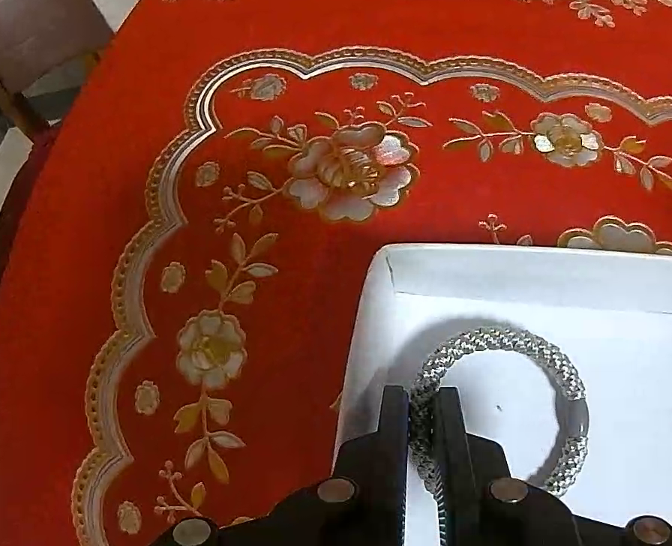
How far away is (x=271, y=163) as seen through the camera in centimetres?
17.8

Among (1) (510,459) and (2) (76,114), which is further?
(2) (76,114)

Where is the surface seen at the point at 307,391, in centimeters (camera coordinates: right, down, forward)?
(-1.0, 3.7, 14.4)

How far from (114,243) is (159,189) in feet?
0.096

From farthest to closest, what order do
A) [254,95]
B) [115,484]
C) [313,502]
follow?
[254,95] → [115,484] → [313,502]

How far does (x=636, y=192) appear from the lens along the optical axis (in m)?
0.149

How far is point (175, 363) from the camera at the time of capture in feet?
0.508

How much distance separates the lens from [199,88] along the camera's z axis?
0.202 m

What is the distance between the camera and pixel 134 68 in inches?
8.60

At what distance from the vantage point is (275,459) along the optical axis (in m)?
0.138

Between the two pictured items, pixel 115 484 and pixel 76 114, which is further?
pixel 76 114

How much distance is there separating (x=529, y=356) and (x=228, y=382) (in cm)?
9.8

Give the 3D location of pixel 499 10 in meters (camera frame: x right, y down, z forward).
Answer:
(0.076, -0.134, 0.195)

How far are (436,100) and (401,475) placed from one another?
0.148 m

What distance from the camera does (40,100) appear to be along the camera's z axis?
1302mm

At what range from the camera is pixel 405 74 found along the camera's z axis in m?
0.185

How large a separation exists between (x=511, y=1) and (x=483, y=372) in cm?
18.8

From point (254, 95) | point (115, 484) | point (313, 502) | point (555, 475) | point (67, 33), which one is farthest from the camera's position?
point (67, 33)

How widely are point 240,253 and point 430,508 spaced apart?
10.7 cm

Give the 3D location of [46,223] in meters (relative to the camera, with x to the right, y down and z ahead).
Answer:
(-0.141, -0.024, 0.190)

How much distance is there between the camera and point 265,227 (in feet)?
0.549
